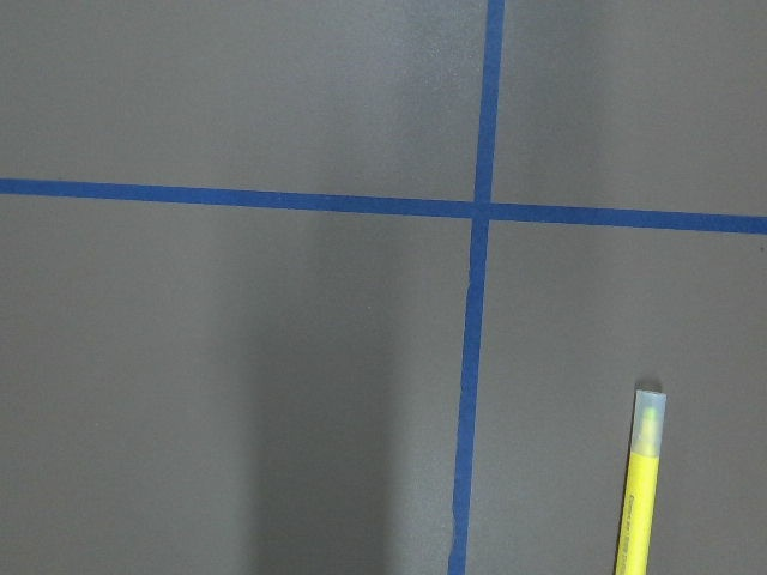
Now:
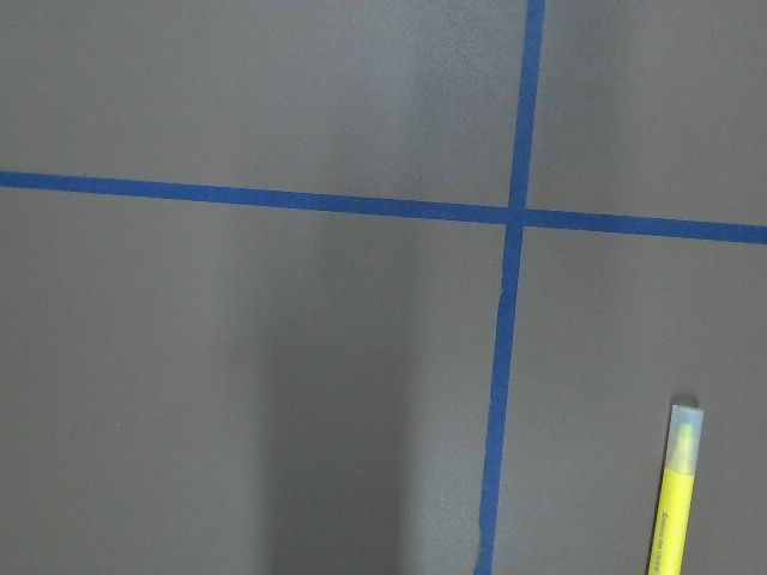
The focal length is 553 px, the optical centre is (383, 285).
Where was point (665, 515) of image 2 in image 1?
[632, 497]
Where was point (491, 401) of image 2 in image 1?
[462, 391]
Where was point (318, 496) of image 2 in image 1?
[295, 489]
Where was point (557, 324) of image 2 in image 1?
[524, 314]
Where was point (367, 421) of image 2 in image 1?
[341, 413]
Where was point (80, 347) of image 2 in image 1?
[58, 349]
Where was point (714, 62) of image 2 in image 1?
[669, 58]
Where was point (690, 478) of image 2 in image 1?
[655, 460]
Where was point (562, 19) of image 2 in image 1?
[522, 19]
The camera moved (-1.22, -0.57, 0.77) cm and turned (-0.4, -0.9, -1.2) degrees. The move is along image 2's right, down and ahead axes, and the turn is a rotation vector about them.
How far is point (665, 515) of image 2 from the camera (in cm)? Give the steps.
Same point in image 1: (632, 497)
Lens distortion: small
Without the rotation = (632, 497) rotated by (0.4, 0.9, 1.2) degrees = (637, 499)
Parallax in x = 637 - 665 = -28 px
Pixels from centre = 637 - 383 = 254 px
Depth = (focal length * move right - pixels from centre * move ahead) / parallax = (553 * (-1.22) - 254 * 0.77) / (-28) = (-674.66 - 195.58) / (-28) = -870.24 / (-28) = 31.1 cm
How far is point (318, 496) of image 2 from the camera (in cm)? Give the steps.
Same point in image 1: (295, 489)
Lens distortion: small
Without the rotation = (295, 489) rotated by (0.4, 0.9, 1.2) degrees = (300, 482)
Parallax in x = 300 - 318 = -18 px
Pixels from centre = 300 - 383 = -83 px
Depth = (focal length * move right - pixels from centre * move ahead) / parallax = (553 * (-1.22) - (-83) * 0.77) / (-18) = (-674.66 - (-63.91)) / (-18) = -610.75 / (-18) = 33.9 cm
